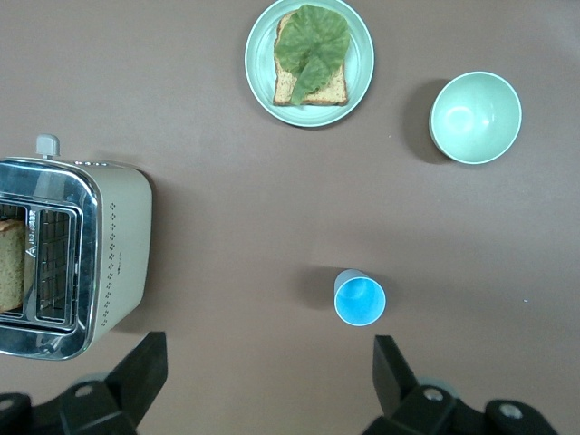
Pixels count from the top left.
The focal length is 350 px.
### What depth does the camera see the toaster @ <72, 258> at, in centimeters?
approx. 42.0 cm

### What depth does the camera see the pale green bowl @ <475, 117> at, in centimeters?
approx. 56.0 cm

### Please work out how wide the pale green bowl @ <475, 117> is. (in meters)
approx. 0.133 m

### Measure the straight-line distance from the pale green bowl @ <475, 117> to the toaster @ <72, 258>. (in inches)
approx. 24.2 in

